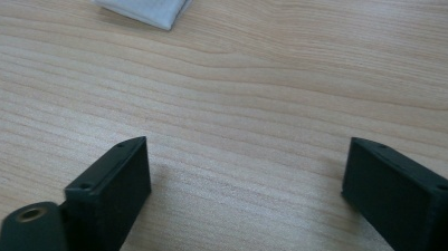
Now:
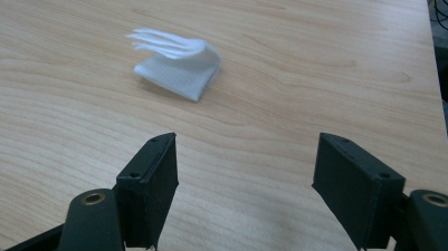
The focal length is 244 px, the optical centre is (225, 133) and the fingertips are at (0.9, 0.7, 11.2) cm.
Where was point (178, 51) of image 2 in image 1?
out of view
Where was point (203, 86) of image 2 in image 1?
[177, 11]
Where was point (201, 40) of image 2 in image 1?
out of view
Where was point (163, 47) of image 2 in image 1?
out of view
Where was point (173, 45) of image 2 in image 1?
out of view
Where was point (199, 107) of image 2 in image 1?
[173, 37]
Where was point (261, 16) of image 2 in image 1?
out of view
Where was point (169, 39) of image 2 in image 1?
out of view
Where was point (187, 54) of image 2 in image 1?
out of view
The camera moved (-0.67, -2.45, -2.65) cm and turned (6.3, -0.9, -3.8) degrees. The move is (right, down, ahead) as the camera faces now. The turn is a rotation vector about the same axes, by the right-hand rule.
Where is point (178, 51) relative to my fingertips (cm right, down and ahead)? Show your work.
In image 1: out of view, so can't triangulate
Estimated depth ≈ 15.5 cm
Right of the camera = (x − centre x) × depth / focal length = (178 − 225) × 15.5 / 244 = -3.0 cm
Down from the camera = (y − centre y) × depth / focal length = (51 − 133) × 15.5 / 244 = -5.2 cm
Offset = (right, down, depth) − fingertips = (-3.0, -5.2, 15.5) − (0.9, 0.7, 11.2) = (-3.9, -5.9, 4.3) cm
Between the fingers? no
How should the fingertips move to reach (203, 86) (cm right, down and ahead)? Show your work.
In image 1: (177, 11)
Lens distortion: small
Corrected for the turn = (177, 11) rotated by (-6.3, 0.9, 3.8) degrees = (190, 41)
Shift in y = 41 − 86 = -45 px
Pixels from centre = 41 − 133 = -92 px
Depth = (focal length × move down − pixels from centre × move ahead) / shift = (244 × (-2.45) − (-92) × (-2.65)) / (-45) = (-597.8 − 243.8) / (-45) = -841.6 / (-45) = 18.7 cm
Right of the camera = (x − centre x) × depth / focal length = (203 − 225) × 18.7 / 244 = -1.7 cm
Down from the camera = (y − centre y) × depth / focal length = (86 − 133) × 18.7 / 244 = -3.6 cm
Offset = (right, down, depth) − fingertips = (-1.7, -3.6, 18.7) − (0.9, 0.7, 11.2) = (-2.6, -4.3, 7.5) cm
Between the fingers? no
